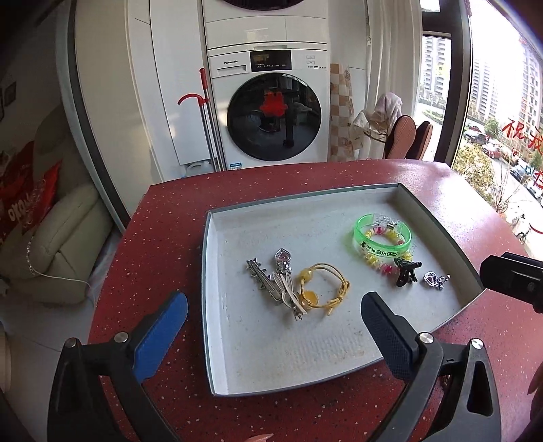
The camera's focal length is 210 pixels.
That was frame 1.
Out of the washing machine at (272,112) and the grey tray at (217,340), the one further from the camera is the washing machine.
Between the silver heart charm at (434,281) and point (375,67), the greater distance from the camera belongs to point (375,67).
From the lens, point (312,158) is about 1169 millimetres away.
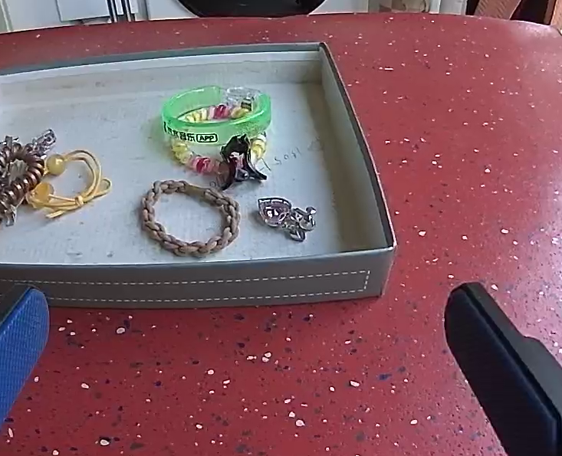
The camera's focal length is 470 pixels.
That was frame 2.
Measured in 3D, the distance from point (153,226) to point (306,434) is 134 millimetres.
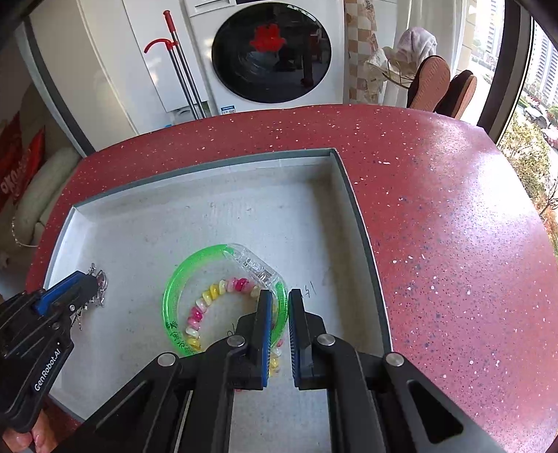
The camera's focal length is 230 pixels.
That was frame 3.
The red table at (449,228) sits 155 millimetres from the camera.
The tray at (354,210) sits 134 millimetres from the camera.
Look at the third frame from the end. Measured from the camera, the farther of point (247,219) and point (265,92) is point (265,92).
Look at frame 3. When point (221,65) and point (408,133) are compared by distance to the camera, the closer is point (408,133).
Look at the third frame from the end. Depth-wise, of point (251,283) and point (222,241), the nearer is point (251,283).
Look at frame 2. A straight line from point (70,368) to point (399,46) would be 385 millimetres long.
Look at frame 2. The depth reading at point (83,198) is 261 millimetres.
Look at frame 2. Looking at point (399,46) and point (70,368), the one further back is point (399,46).
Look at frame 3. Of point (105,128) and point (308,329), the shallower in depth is point (308,329).
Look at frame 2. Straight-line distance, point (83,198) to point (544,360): 252 millimetres.
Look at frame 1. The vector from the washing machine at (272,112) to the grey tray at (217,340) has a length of 1033 millimetres.
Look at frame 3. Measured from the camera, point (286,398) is 103 millimetres away.
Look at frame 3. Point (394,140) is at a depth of 222 millimetres.
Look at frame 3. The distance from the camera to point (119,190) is 180 millimetres.
